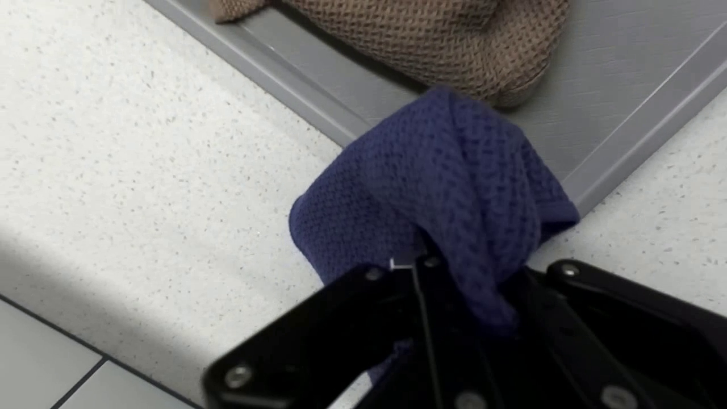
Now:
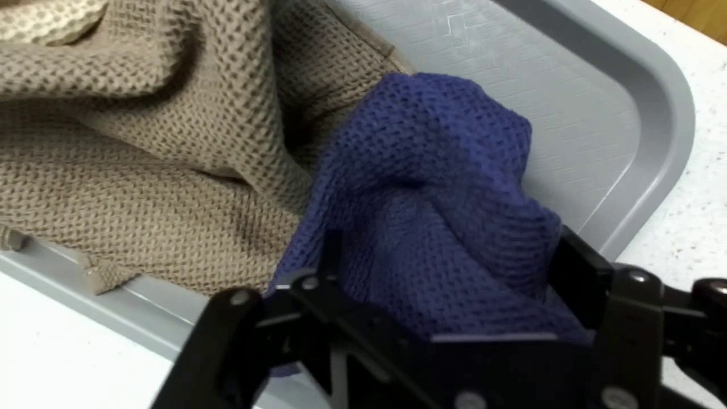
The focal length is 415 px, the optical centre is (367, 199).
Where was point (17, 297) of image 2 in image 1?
[136, 33]
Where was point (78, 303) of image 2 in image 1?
[200, 31]
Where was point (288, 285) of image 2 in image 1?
on the gripper
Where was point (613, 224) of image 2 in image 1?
out of view
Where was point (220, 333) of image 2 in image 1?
on the gripper
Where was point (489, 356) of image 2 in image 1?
on the gripper
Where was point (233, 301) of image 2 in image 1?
on the gripper
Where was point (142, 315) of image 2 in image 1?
[259, 55]
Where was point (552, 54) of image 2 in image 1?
out of view
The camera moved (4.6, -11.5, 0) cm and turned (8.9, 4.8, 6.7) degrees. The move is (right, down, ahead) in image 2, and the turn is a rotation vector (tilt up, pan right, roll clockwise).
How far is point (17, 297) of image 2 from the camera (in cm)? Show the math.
Same point in image 1: (136, 33)
Lens distortion: small
With the camera's turn undone = (136, 33) rotated by (-8.9, -4.8, -6.7) degrees = (85, 127)
Shift in y = 127 − 297 = -170 px
Pixels from centre = 127 − 199 = -72 px
Depth = (focal length × move down − pixels from centre × move ahead) / shift = (415 × (-11.5) − (-72) × 0) / (-170) = (-4772.5 − 0) / (-170) = -4772.5 / (-170) = 28.1 cm
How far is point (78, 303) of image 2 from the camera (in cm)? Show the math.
Same point in image 1: (200, 31)
Lens distortion: small
With the camera's turn undone = (200, 31) rotated by (-8.9, -4.8, -6.7) degrees = (152, 119)
Shift in y = 119 − 303 = -184 px
Pixels from centre = 119 − 199 = -80 px
Depth = (focal length × move down − pixels from centre × move ahead) / shift = (415 × (-11.5) − (-80) × 0) / (-184) = (-4772.5 − 0) / (-184) = -4772.5 / (-184) = 25.9 cm
